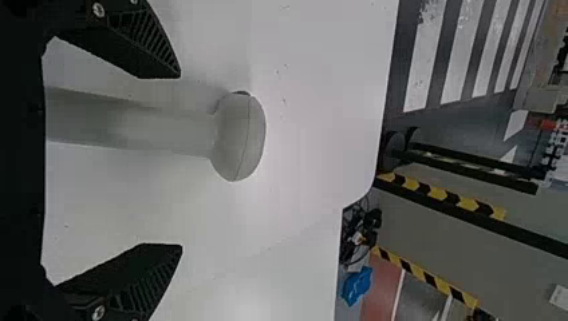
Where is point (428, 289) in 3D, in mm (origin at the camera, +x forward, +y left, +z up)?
(4512, -2178, -2042)

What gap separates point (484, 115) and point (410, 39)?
2.664 metres

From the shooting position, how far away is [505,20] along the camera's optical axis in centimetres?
335.1

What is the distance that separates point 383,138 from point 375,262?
1278 mm

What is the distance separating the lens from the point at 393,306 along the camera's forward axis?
346.3 centimetres

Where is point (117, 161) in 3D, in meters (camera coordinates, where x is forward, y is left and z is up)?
(0.214, 0.127, -0.001)

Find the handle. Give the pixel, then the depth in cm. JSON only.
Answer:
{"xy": [126, 126], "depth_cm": 17.3}

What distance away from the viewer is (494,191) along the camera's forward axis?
1.977m

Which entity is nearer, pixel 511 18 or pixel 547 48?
pixel 511 18

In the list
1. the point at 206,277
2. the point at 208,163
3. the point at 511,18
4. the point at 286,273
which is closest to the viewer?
the point at 208,163

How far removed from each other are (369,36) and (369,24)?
0.015 metres

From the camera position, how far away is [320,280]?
559 millimetres

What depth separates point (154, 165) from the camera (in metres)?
0.234

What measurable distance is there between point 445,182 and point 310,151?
2.054m

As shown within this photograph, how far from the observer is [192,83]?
0.237 metres

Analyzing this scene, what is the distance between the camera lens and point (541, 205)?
5.989 feet

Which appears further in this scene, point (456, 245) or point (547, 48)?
point (547, 48)

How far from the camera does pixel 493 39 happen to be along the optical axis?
325.2 cm

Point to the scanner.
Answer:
[239, 137]
